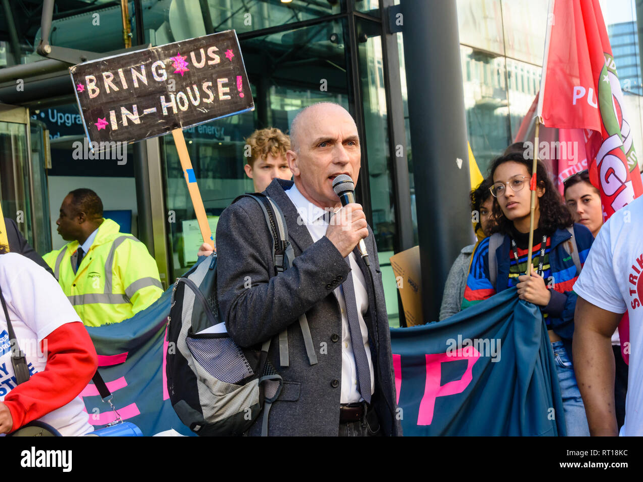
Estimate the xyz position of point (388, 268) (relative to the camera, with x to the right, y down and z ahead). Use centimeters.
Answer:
(77, 31, 715)

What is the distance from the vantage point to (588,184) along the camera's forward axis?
14.3 ft

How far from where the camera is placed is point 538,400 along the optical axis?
3.25 m

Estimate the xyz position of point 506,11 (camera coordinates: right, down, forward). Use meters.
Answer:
(2.59, -3.21, 8.75)

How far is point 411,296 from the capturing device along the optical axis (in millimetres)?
5251

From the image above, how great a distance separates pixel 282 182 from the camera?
221 centimetres

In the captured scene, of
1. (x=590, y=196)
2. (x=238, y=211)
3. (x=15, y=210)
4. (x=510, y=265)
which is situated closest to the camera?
(x=238, y=211)

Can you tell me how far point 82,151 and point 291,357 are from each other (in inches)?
354

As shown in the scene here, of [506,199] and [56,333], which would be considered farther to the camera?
[506,199]

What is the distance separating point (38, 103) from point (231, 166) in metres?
2.23

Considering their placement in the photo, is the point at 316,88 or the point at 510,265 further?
the point at 316,88

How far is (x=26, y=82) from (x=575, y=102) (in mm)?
5059

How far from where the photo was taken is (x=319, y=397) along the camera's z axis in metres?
1.85

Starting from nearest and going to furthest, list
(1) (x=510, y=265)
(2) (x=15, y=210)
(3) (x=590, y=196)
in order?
(1) (x=510, y=265) → (3) (x=590, y=196) → (2) (x=15, y=210)

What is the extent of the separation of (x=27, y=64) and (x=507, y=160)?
4.69m

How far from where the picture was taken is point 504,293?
356 cm

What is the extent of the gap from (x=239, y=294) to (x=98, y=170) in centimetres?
1160

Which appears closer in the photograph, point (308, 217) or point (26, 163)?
point (308, 217)

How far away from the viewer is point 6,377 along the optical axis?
2.22m

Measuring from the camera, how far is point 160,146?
7810 mm

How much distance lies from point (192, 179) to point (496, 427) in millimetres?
2368

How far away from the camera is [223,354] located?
1839 millimetres

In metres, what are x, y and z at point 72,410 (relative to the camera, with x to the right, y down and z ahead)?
(-0.90, 0.61, 2.27)
